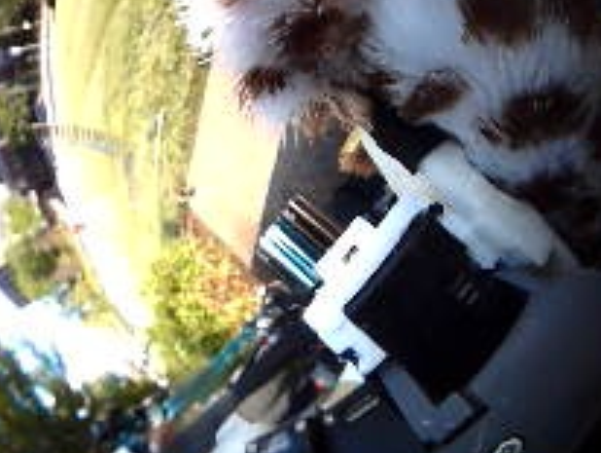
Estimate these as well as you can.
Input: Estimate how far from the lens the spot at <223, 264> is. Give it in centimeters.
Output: 204.5 centimeters
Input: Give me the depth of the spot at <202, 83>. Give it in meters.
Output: 1.182 meters
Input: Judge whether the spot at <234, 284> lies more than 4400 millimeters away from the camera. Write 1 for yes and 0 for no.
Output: 0
